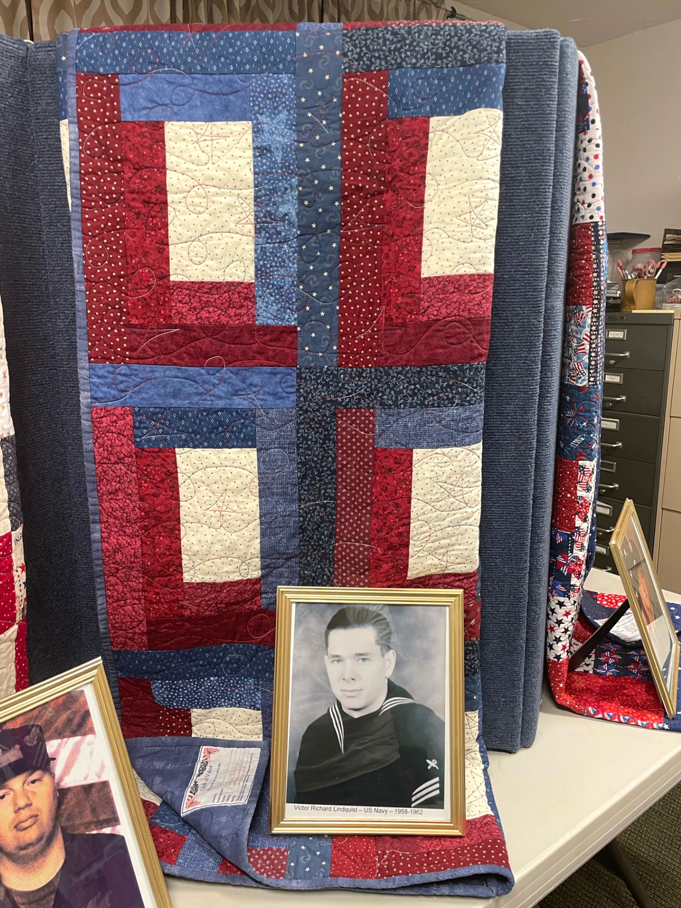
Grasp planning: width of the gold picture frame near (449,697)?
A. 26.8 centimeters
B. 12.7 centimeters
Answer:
A.
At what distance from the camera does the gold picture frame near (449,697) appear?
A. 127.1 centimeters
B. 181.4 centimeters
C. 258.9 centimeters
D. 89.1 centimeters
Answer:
D.
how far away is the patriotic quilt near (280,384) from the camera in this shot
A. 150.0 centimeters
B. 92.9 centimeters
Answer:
B.
